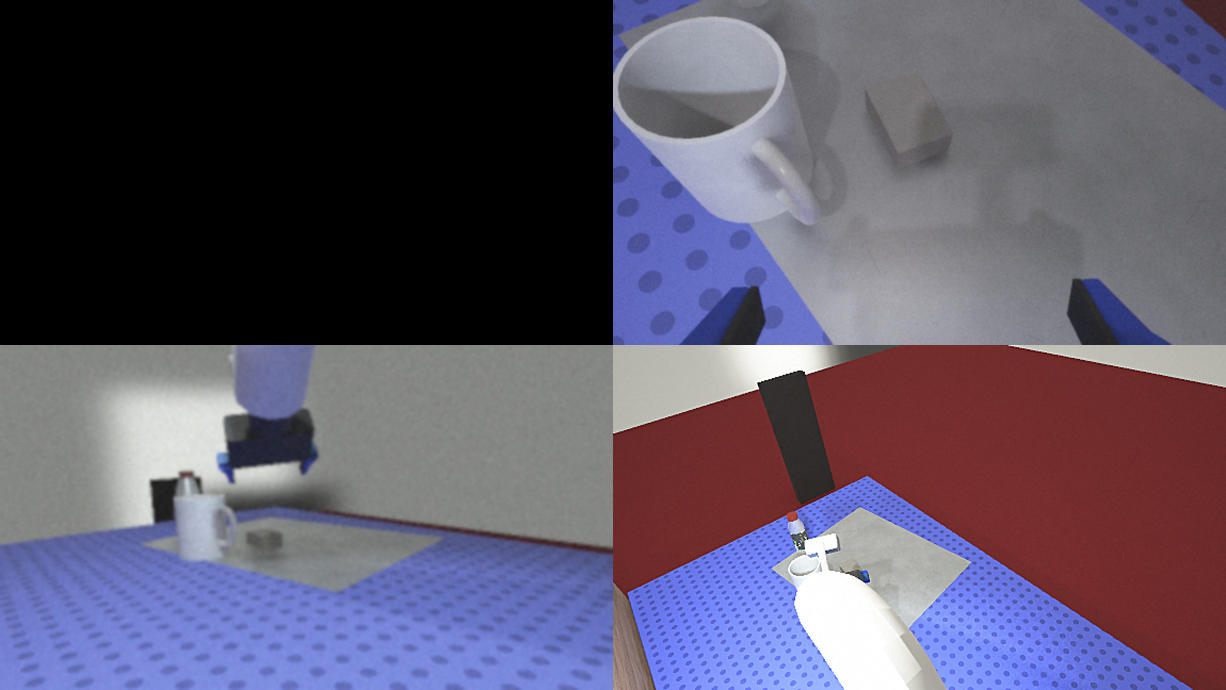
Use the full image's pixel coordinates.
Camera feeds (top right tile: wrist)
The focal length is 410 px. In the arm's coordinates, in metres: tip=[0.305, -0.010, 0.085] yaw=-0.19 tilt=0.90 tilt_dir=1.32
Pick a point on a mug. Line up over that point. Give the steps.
Mug: at (715, 98)
Spot straight below the gripper: (898, 344)
Gap right in the picture ≈ -0.118 m
Gap up in the picture ≈ 0.142 m
Picture right, in the arm's axes = (cos(yaw), sin(yaw)) = (cos(-0.19), sin(-0.19)) = (0.982, -0.189)
Picture up, in the arm's axes = (-sin(yaw), cos(yaw)) = (0.189, 0.982)
Move = gap right · picture right + gap up · picture up = -0.118 · (0.982, -0.189) + 0.142 · (0.189, 0.982) = (-0.089, 0.162) m
New position = tip + move = (0.305, -0.010) + (-0.089, 0.162) = (0.216, 0.152) m
Length of the move = √((-0.089)² + 0.162²) = 0.185 m
Lined up already (within 0.02 m)? 0.185 ≥ 0.02, so no
